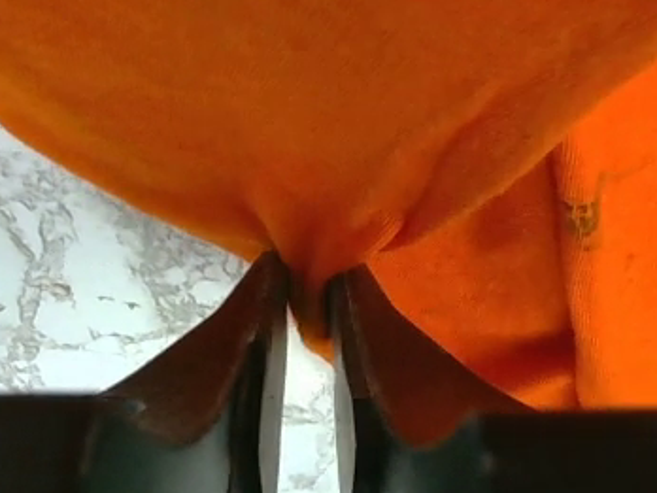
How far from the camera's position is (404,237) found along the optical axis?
15.2 cm

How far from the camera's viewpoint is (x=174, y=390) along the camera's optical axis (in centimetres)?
8.3

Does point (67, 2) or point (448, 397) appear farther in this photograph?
point (67, 2)

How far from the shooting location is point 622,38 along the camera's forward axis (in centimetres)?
13.2

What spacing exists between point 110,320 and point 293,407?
0.173 feet

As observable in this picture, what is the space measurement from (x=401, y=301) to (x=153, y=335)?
57 millimetres

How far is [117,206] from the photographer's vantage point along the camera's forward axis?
5.93 inches

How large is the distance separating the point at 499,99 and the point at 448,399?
0.239ft

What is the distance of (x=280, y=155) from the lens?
0.140 metres

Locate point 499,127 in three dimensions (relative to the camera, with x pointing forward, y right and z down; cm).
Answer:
(14.0, 3.2, -2.3)

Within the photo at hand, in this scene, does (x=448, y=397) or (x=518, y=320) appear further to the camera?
(x=518, y=320)

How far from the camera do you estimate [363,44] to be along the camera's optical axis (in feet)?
0.426

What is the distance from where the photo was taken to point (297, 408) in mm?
193

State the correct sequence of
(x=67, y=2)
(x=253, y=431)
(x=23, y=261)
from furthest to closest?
(x=23, y=261)
(x=67, y=2)
(x=253, y=431)

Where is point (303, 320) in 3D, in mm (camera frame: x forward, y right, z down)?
(156, -5, 15)

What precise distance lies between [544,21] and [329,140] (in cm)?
4.4

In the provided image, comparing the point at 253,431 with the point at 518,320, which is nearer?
the point at 253,431

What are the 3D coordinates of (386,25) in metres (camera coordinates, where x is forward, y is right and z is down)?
(0.128, 0.010, -0.039)

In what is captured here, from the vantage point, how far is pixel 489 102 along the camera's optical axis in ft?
0.450

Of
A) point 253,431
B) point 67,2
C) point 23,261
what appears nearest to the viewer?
point 253,431

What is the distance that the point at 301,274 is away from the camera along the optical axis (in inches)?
5.84

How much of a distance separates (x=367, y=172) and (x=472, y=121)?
0.022 meters
